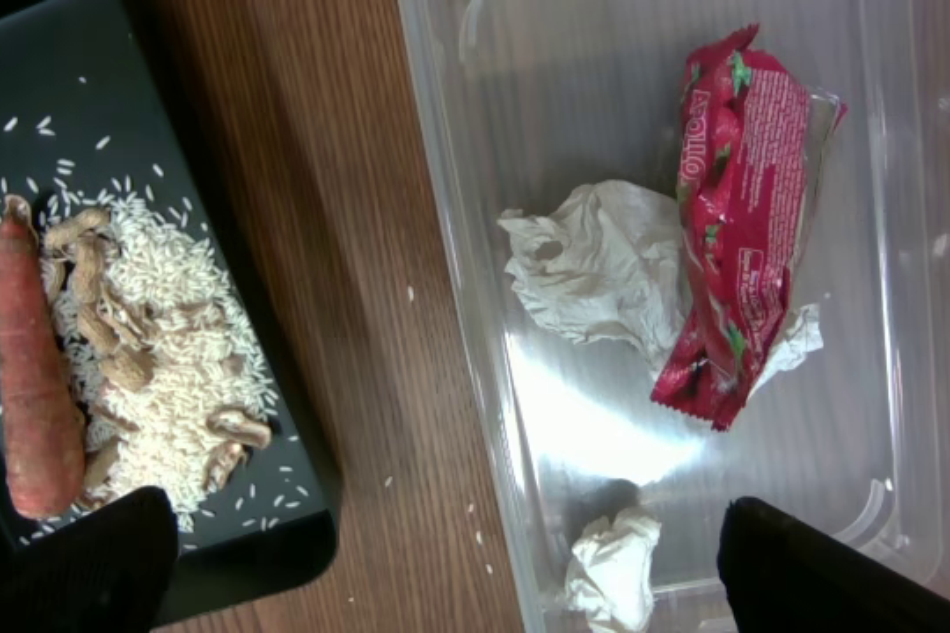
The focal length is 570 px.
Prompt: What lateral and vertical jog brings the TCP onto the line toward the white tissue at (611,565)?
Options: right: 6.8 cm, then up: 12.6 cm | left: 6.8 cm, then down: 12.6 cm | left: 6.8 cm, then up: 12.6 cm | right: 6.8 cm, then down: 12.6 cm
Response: right: 6.8 cm, then down: 12.6 cm

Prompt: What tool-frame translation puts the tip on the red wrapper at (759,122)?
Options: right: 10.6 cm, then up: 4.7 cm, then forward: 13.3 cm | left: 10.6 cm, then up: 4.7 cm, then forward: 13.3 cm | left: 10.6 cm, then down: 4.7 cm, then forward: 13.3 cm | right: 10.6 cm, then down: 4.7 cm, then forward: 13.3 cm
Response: right: 10.6 cm, then up: 4.7 cm, then forward: 13.3 cm

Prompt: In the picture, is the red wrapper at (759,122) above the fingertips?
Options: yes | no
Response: yes

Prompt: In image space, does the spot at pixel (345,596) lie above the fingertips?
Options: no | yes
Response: no

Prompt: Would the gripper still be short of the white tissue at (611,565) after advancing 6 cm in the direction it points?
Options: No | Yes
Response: Yes

